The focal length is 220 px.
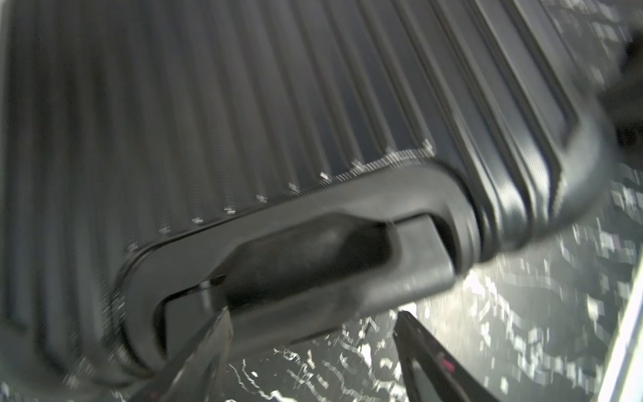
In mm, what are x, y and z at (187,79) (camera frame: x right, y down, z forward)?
(-81, -69, 143)

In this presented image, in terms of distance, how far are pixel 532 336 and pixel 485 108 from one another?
316 millimetres

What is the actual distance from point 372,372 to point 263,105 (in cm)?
32.1

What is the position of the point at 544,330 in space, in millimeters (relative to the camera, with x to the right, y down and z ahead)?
(284, 155, 278)

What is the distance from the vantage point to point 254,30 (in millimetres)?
143

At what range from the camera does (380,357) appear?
290mm

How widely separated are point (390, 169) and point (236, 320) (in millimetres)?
110

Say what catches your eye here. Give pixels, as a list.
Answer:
- carry handle (328, 299)

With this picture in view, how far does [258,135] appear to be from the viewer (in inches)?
5.04

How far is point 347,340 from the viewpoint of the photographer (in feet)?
0.978

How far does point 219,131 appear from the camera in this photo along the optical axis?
132 millimetres

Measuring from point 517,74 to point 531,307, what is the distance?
0.300 metres

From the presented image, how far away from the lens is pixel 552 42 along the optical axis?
12.6cm

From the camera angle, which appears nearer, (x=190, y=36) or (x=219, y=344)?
(x=219, y=344)

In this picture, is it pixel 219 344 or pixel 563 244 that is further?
pixel 563 244

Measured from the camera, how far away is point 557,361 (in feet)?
0.889

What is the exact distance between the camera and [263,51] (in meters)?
0.139

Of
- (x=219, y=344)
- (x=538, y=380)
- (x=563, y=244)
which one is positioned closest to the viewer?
(x=219, y=344)
